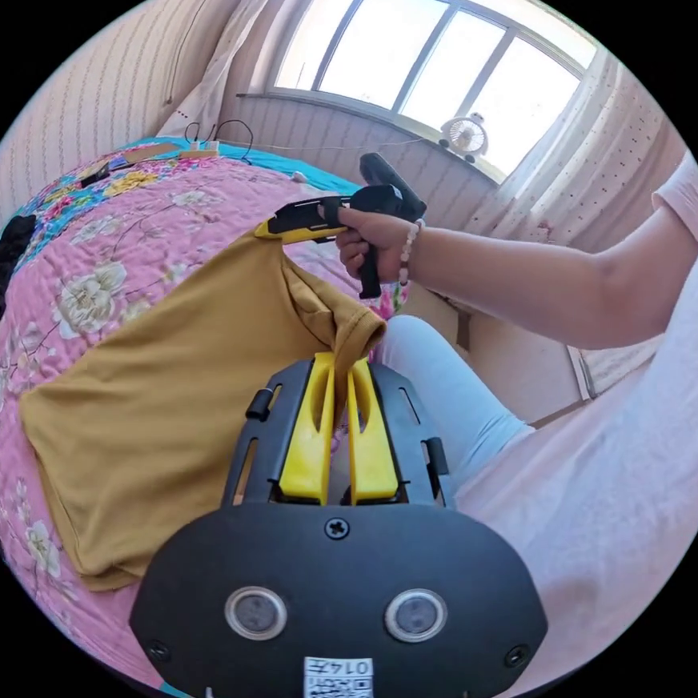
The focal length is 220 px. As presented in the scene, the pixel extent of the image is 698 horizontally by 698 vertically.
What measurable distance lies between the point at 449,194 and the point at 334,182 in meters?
0.963

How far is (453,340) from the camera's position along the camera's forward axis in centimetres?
170.4

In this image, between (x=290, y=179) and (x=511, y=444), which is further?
(x=290, y=179)

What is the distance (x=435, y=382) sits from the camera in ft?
1.280

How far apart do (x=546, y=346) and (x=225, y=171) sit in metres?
1.794

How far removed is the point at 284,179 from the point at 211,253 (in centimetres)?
62.4

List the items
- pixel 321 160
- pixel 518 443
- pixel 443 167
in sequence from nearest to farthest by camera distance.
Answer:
pixel 518 443
pixel 443 167
pixel 321 160

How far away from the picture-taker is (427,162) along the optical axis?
4.014 ft

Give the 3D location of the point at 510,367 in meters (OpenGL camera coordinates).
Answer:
(1.002, -0.113, -1.183)

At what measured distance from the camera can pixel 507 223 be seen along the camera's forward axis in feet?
3.790

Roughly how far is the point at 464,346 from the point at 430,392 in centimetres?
156.4

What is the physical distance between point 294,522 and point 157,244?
0.635m

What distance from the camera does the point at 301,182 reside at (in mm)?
805

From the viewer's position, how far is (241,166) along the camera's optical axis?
0.755 meters

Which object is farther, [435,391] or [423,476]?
[435,391]

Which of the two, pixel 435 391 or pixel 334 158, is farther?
pixel 334 158

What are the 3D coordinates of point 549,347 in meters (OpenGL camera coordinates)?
(1.089, 0.010, -0.929)

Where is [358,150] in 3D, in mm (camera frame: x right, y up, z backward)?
(72, 1510, -1322)

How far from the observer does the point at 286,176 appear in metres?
0.801

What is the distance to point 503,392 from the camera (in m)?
1.147

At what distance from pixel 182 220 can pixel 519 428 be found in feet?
2.919

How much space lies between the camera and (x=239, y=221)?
52.1 centimetres

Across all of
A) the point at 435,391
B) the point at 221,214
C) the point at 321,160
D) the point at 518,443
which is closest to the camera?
the point at 518,443
